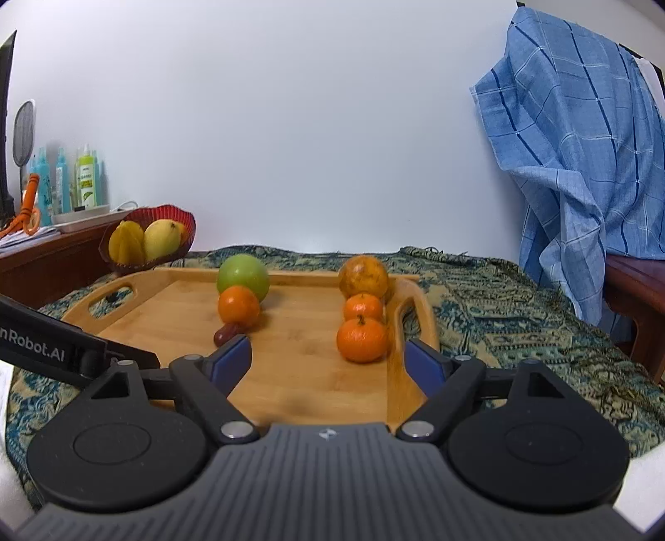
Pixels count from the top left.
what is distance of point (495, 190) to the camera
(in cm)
66.2 cm
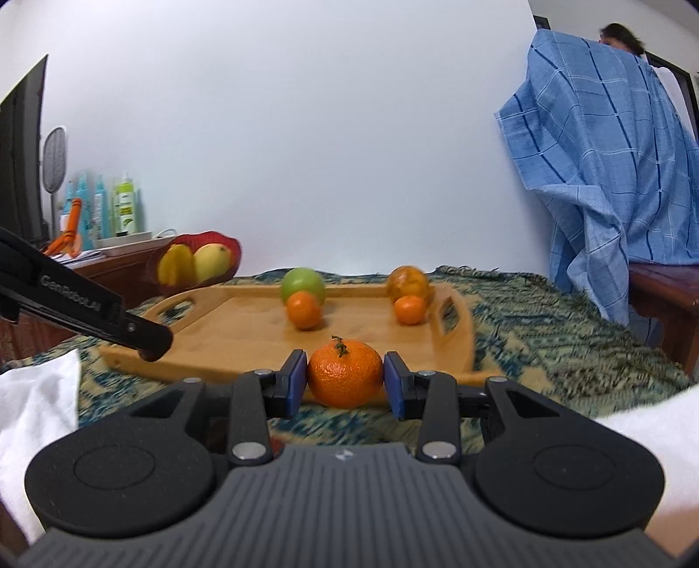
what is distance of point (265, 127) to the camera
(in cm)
78.5 cm
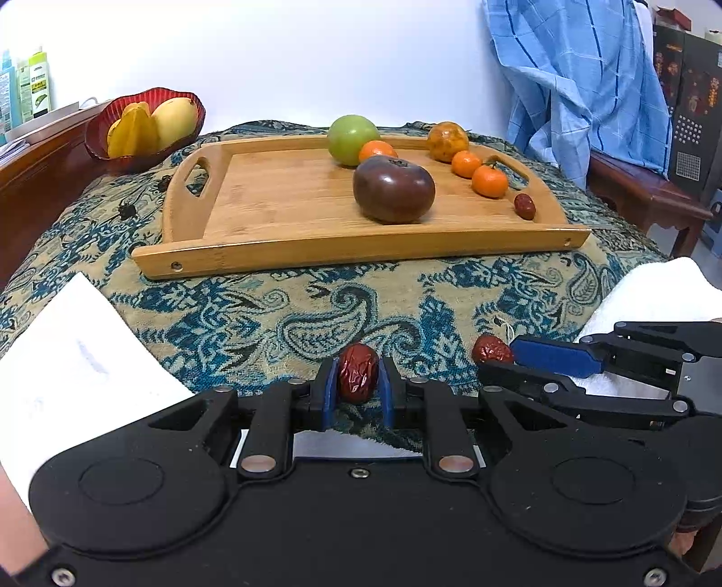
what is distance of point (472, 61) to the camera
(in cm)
68.6 cm
